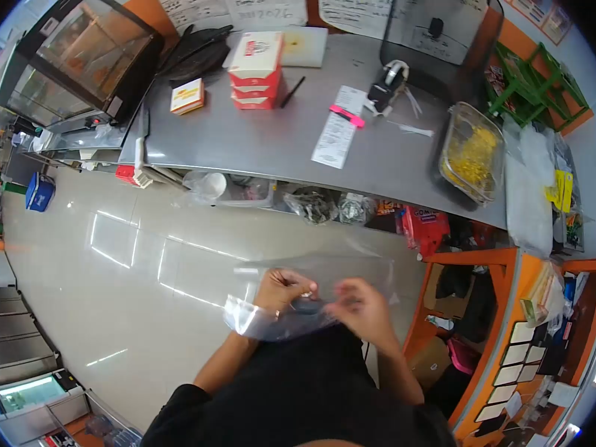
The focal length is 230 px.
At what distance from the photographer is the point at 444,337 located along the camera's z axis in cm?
104.6

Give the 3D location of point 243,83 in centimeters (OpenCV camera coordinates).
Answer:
(-12.7, -33.6, 46.1)

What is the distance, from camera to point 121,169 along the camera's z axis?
1.278 meters

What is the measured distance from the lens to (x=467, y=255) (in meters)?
1.099

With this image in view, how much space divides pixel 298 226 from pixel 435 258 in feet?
2.556

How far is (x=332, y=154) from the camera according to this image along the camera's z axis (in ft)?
1.812

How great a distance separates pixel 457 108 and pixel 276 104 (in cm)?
57.3

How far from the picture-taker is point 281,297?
36.9 centimetres

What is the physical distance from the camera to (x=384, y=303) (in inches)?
13.24

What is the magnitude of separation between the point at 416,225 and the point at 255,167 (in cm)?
88.6

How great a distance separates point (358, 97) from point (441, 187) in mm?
365

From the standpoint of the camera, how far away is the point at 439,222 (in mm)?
1073

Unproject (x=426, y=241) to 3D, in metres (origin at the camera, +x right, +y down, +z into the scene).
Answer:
(0.712, 0.096, 1.121)

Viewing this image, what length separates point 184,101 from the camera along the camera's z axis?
1.913 ft

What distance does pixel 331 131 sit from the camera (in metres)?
0.578

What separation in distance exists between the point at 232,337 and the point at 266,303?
0.294 ft

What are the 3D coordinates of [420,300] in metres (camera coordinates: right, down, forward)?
(0.700, 0.429, 1.112)
